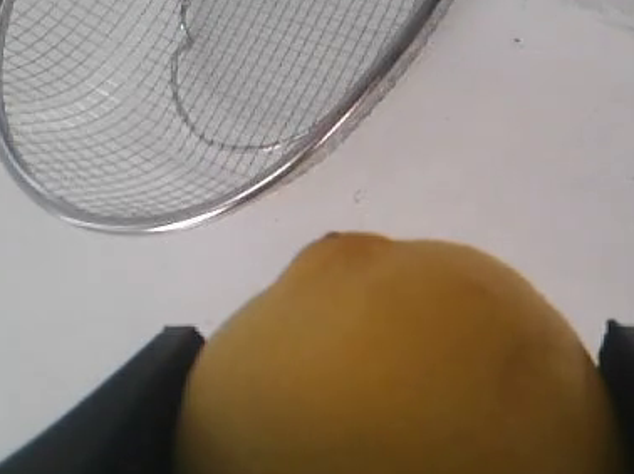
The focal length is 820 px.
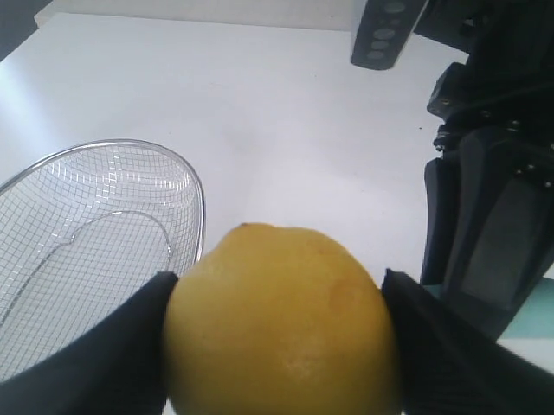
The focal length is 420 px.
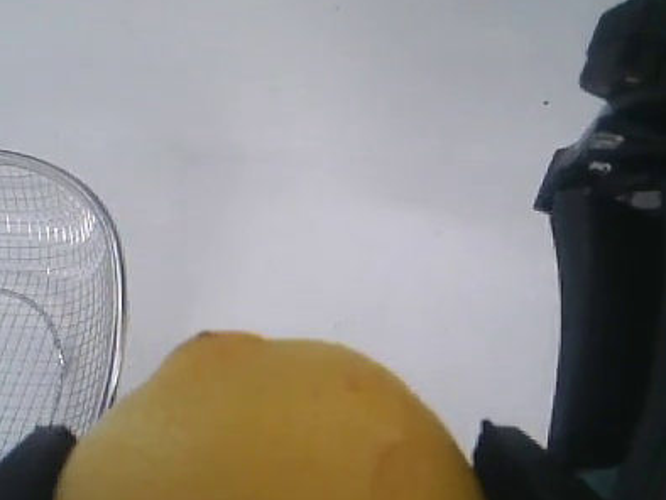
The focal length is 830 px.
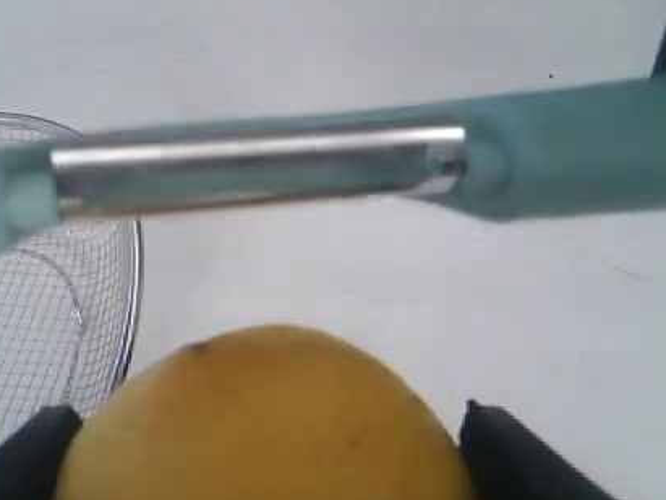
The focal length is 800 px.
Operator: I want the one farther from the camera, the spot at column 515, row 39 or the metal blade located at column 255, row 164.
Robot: My answer is the spot at column 515, row 39.
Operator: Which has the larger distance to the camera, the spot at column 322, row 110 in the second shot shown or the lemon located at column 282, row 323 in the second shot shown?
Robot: That's the spot at column 322, row 110 in the second shot shown.
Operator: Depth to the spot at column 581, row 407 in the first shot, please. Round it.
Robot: About 10 centimetres.
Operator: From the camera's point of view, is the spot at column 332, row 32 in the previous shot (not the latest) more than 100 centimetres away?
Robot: no
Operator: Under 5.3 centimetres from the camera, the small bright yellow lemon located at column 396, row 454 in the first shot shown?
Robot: no
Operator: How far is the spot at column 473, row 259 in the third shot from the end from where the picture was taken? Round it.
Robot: I'd say 15 centimetres.
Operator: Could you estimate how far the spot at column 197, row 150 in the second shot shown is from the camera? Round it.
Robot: Its depth is about 50 centimetres.
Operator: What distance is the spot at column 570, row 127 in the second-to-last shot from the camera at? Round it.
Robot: About 51 centimetres.
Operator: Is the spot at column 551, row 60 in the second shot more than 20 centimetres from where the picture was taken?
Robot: no
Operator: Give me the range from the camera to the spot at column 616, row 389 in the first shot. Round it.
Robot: 11 centimetres from the camera.
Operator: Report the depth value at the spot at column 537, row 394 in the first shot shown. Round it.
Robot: It's roughly 9 centimetres from the lens.
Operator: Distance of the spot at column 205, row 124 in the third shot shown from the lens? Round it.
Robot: Maybe 52 centimetres.
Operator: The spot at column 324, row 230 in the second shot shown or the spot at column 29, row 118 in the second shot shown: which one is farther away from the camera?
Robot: I'd go with the spot at column 29, row 118 in the second shot shown.
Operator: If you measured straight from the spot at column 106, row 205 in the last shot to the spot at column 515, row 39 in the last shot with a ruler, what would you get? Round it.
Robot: The distance is about 46 centimetres.
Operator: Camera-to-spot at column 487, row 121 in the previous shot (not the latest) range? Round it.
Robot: About 51 centimetres from the camera.
